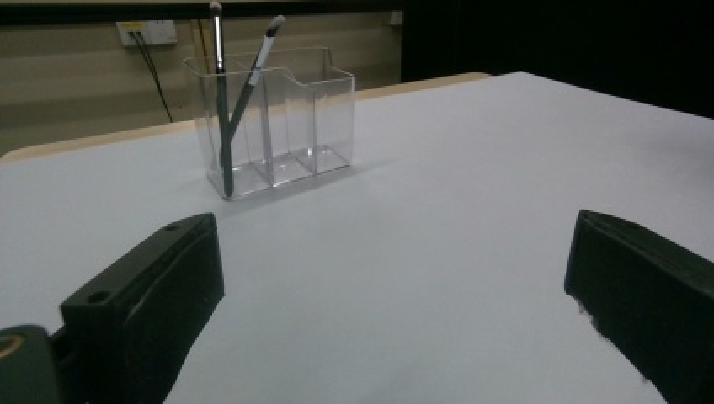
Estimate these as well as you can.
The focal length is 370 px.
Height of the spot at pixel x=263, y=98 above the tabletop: 8.0 centimetres
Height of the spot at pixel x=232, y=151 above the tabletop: 4.4 centimetres
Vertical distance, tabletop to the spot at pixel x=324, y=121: 5.3 centimetres
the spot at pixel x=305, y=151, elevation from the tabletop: 2.9 centimetres
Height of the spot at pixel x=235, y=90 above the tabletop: 9.0 centimetres
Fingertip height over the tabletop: 9.8 centimetres
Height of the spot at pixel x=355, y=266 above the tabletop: 0.0 centimetres
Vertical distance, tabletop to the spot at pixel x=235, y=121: 6.7 centimetres
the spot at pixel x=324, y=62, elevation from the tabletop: 8.9 centimetres
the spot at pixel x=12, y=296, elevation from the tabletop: 0.0 centimetres
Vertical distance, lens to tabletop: 16.6 centimetres
